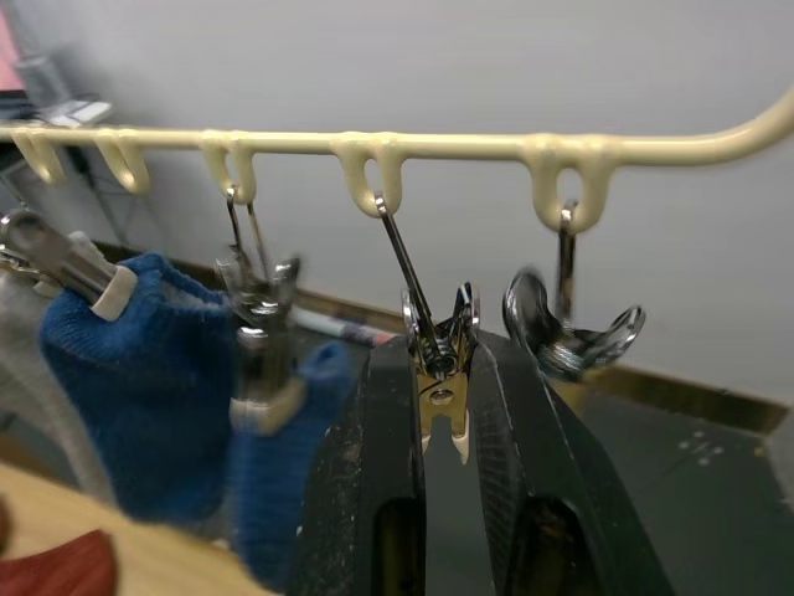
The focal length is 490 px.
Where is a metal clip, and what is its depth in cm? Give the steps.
Position in the image: (439, 348)
Edge pixels: (408, 331), (479, 317)
Apparent size = sqrt((479 - 408)^2 + (331 - 317)^2) = 72 px
Real size: about 1.5 cm
Depth = focal length * real size / apparent size = 490 * 1.5 / 72 = 10.2 cm
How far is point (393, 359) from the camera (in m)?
0.086
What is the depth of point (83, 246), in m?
0.153
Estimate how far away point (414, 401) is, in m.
0.076
